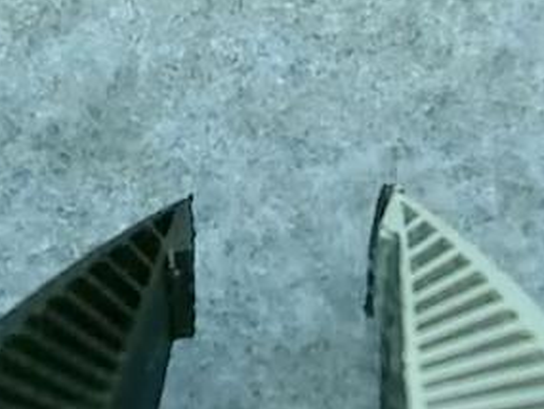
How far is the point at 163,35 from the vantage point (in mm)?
138

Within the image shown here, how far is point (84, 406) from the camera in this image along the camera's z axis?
0.093m

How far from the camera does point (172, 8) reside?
13.8 cm

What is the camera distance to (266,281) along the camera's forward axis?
136mm

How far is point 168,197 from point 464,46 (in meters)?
0.052

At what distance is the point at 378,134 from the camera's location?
13.4cm

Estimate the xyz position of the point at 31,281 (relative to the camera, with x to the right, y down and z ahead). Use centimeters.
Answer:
(-3.9, 1.2, 14.1)

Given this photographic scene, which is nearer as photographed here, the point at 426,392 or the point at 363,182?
the point at 426,392

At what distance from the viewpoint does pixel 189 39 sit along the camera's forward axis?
5.43 inches

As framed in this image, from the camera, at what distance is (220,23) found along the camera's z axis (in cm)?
13.7

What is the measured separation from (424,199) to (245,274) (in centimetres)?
3.0

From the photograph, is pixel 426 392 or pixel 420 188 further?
pixel 420 188

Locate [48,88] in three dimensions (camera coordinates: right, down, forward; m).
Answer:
(-0.037, -0.019, 0.141)

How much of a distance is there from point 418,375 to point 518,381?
0.010m

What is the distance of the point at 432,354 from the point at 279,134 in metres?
0.050

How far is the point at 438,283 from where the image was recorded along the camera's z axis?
0.358ft

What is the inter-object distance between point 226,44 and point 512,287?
5.9cm

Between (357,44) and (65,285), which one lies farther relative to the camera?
(357,44)

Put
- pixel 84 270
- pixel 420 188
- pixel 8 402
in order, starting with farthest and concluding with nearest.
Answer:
pixel 420 188 → pixel 84 270 → pixel 8 402

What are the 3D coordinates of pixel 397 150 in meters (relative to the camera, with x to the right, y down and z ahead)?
(0.020, -0.008, 0.134)

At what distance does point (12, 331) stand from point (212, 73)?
5.5 centimetres

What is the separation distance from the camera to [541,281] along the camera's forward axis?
0.132 metres

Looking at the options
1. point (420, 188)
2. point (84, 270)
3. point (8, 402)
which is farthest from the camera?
point (420, 188)
